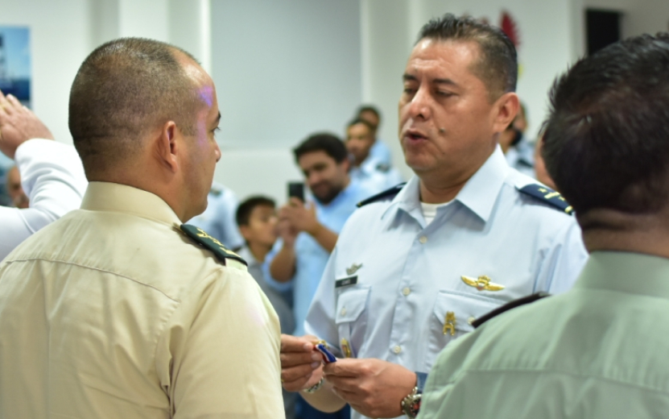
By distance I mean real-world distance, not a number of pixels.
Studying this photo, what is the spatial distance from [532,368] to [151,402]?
0.58m

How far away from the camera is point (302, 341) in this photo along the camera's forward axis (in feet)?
5.78

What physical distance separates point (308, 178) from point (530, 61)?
3.50 metres

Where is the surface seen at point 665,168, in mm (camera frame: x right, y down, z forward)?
(354, -43, 967)

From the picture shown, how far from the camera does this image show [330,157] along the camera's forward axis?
192 inches

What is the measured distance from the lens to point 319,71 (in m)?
8.18

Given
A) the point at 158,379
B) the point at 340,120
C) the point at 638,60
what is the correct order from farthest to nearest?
the point at 340,120
the point at 158,379
the point at 638,60

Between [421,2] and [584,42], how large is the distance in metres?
1.55

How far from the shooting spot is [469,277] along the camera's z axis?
1.91 meters

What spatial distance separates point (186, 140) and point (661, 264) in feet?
2.58

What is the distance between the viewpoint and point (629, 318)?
96 cm

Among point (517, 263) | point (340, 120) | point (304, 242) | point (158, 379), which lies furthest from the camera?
point (340, 120)

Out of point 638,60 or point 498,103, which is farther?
point 498,103

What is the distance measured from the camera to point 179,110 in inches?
57.3

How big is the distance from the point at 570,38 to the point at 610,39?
1.63 metres

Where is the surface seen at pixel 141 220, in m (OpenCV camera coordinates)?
(-0.30, 0.02, 1.41)

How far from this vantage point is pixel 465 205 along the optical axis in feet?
6.49

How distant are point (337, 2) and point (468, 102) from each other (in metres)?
6.50

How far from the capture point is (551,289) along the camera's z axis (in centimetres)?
185

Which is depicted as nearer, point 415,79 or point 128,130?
point 128,130

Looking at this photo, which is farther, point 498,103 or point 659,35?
point 498,103

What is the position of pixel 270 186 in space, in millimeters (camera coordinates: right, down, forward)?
(-547, -196, 7802)

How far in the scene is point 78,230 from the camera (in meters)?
1.44
